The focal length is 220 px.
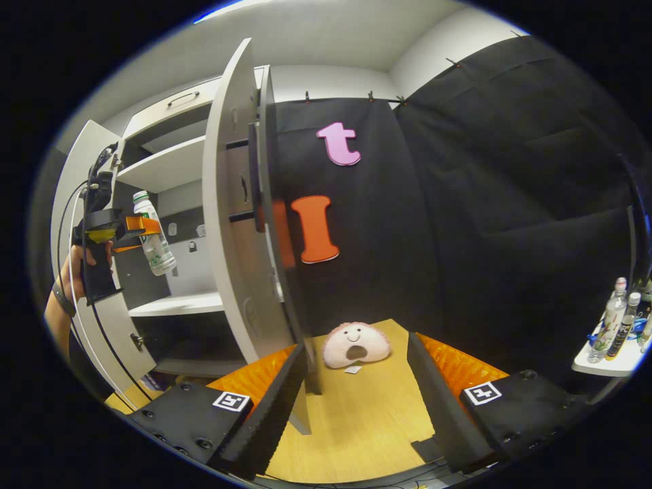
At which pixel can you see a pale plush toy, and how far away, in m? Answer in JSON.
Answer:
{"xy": [356, 345], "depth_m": 0.595}

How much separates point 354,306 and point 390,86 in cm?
218.1

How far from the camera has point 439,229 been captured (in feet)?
3.051

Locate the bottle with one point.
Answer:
[152, 234]

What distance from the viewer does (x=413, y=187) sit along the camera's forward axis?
0.971 m

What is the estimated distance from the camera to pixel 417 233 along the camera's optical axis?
96.3 centimetres

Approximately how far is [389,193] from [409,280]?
0.477 metres

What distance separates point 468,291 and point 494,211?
419 mm

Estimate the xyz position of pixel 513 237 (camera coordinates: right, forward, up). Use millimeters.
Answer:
(705, 597, 37)

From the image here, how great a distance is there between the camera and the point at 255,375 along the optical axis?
3.72 inches

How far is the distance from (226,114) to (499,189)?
89.8cm

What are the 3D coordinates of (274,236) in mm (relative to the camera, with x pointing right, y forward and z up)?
(-104, 431, 20)

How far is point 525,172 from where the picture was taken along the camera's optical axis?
0.492 metres

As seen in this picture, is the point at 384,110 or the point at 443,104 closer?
the point at 443,104

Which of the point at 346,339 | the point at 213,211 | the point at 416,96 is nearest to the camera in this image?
the point at 213,211

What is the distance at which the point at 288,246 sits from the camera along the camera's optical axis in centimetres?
65.0

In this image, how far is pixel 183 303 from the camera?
503 mm

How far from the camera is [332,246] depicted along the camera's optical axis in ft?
3.031

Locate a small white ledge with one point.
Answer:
(612, 367)

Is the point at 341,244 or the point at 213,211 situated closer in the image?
the point at 213,211
